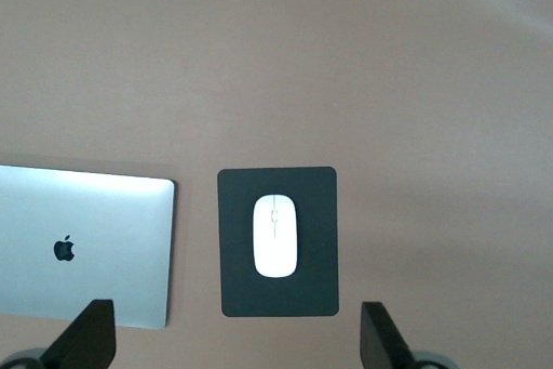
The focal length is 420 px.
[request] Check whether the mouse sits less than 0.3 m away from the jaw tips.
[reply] no
